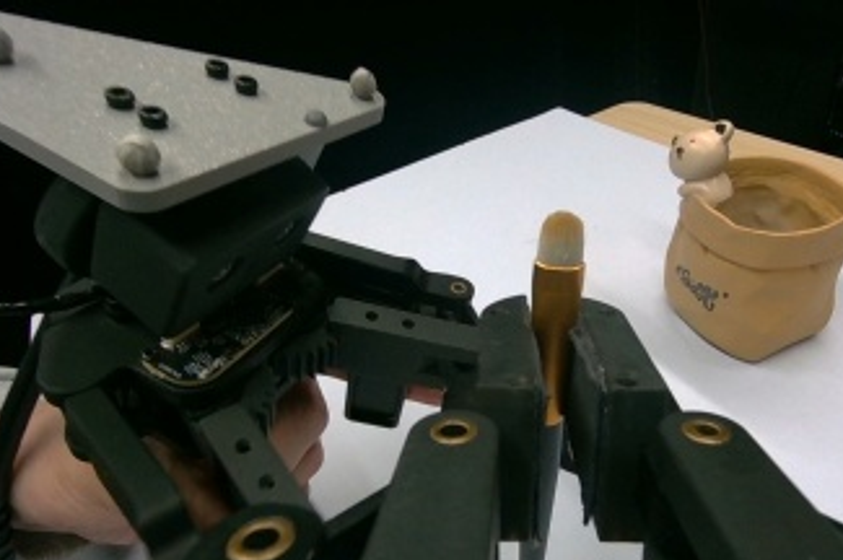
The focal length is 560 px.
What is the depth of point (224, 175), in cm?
9.7
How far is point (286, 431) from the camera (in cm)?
16.8
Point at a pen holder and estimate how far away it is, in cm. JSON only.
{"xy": [761, 242], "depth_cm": 23.5}
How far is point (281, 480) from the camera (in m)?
0.116
